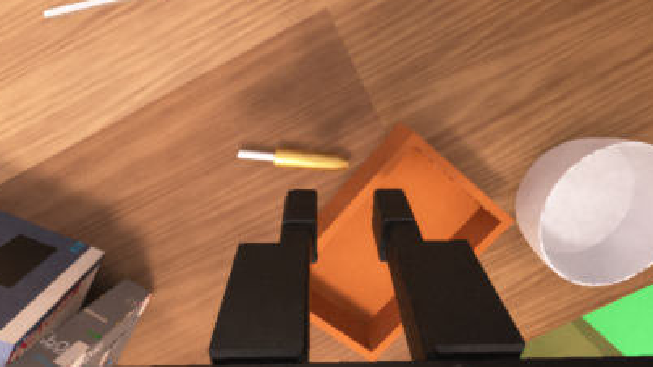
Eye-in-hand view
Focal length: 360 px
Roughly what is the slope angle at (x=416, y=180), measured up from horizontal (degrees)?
0°
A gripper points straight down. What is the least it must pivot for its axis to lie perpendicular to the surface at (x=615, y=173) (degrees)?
0°
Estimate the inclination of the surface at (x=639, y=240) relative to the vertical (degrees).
8°
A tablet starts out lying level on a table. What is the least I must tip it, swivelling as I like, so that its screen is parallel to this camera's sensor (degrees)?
20°
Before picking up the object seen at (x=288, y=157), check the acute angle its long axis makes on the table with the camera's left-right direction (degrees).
7°
